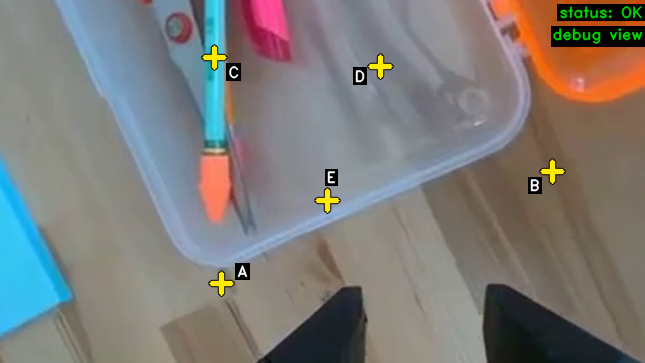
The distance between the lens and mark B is 0.195m.
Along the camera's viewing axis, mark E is 0.220m out.
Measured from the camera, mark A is 0.238m away.
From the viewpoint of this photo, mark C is 0.211m away.
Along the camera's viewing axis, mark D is 0.209m out.
